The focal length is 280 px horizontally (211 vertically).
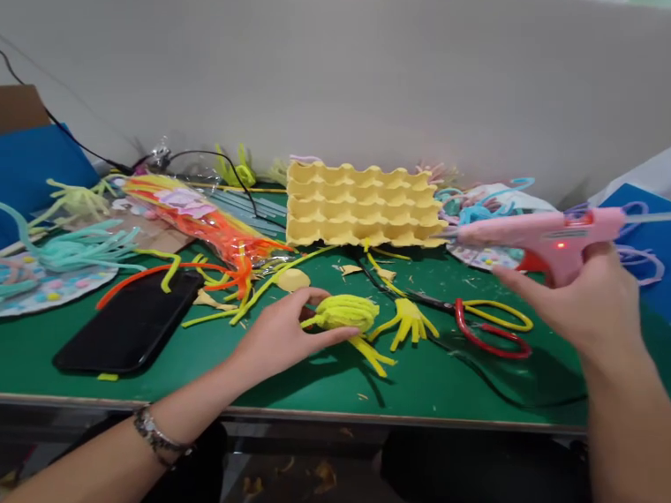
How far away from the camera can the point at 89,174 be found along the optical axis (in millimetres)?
512

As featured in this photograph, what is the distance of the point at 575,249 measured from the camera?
0.222 metres

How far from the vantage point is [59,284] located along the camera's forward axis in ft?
1.041

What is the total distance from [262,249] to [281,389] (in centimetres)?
23.4

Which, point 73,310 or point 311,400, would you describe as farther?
point 73,310

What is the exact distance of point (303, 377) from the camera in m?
0.252

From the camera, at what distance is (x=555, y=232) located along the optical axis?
218 millimetres

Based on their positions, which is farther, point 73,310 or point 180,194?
point 180,194

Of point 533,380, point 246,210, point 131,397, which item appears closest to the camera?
point 131,397

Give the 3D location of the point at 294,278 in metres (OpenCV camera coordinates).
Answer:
(-0.052, 0.047, 0.354)

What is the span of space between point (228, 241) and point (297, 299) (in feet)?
0.560

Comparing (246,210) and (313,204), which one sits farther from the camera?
(246,210)

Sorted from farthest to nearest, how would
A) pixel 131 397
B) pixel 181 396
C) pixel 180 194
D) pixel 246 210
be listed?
pixel 246 210 → pixel 180 194 → pixel 131 397 → pixel 181 396

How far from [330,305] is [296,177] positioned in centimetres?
33.8

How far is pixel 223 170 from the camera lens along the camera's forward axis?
0.605m

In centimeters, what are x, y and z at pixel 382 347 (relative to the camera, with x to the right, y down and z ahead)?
(5.1, 13.9, 29.2)

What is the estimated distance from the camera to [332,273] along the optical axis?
0.401 metres

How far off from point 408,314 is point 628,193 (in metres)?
0.513

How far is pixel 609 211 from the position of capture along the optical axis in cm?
20.8

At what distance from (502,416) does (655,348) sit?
304 mm

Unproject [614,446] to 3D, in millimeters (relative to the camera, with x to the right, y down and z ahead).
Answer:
(195, 180, 180)

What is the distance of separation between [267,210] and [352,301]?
370 millimetres

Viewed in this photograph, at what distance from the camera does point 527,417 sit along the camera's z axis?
0.784ft
